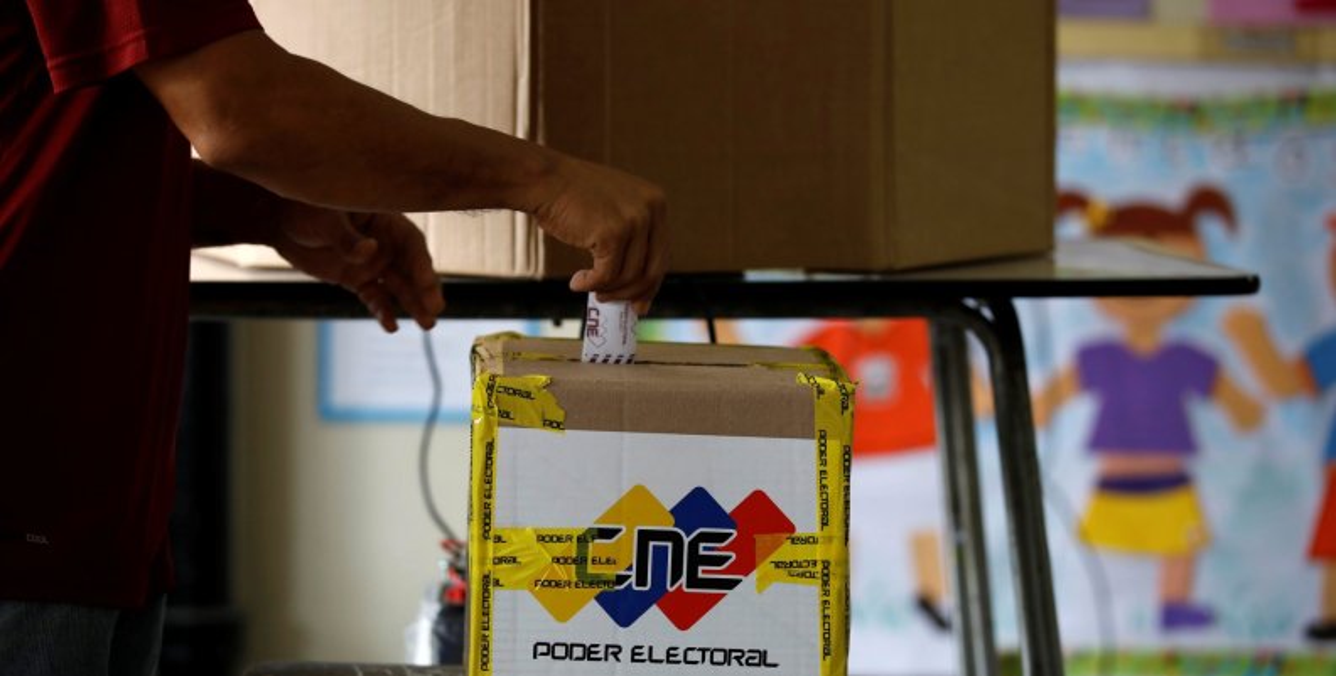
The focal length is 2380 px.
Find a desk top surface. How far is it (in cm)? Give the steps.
Pixel: (764, 284)
Edges: (191, 300), (1254, 275)
Size in pixels = sqrt((1254 - 191)**2 + (300 - 275)**2) = 1063 px
Actual size ~ 105.0 cm
Distance = focal length * actual size / size in pixels = 2380 * 105.0 / 1063 = 235.1 cm
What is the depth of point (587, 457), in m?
1.808
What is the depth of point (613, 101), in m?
2.268
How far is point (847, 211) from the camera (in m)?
2.307
